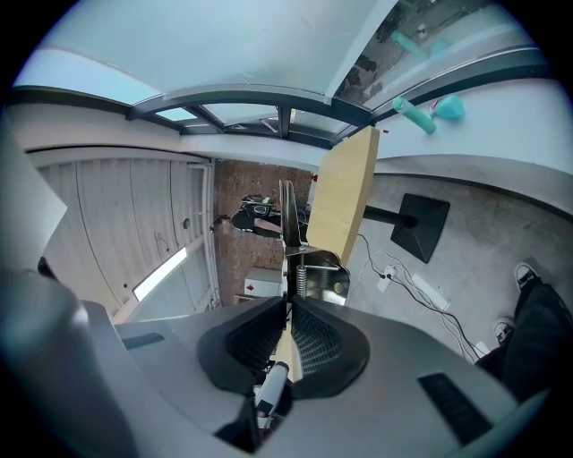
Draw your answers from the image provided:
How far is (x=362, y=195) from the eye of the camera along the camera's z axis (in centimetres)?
38.6

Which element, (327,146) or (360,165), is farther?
(327,146)

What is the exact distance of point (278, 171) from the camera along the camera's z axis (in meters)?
2.78

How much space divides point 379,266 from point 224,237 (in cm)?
327.9

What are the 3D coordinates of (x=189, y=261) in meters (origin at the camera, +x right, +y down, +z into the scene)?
(-2.320, 0.766, 2.753)

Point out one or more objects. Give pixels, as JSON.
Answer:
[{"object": "small spring", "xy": [302, 280]}]

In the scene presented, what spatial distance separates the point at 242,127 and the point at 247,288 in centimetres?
331.6

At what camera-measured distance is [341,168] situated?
0.54 meters

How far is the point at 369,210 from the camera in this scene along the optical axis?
2.263 feet

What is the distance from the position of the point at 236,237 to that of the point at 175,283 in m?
1.74

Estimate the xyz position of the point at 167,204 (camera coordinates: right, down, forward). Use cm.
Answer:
(-209.2, -43.5, 189.9)

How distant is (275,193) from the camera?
293.9 cm

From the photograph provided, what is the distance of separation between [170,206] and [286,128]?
90.52 inches

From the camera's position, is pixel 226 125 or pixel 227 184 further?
pixel 227 184

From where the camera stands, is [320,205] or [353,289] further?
[353,289]

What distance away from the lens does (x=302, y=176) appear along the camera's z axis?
2826mm

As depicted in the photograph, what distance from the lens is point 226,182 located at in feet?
9.27

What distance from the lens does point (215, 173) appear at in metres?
2.75
